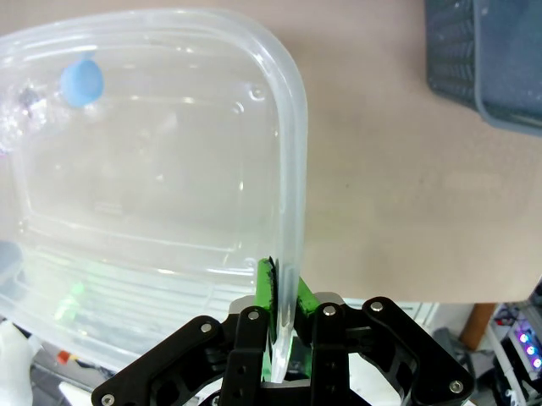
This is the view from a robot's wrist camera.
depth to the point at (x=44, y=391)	215.9 cm
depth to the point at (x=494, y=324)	150.3 cm
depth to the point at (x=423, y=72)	27.3 cm
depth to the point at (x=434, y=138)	30.1 cm
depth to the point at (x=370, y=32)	26.3 cm
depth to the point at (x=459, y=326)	150.4 cm
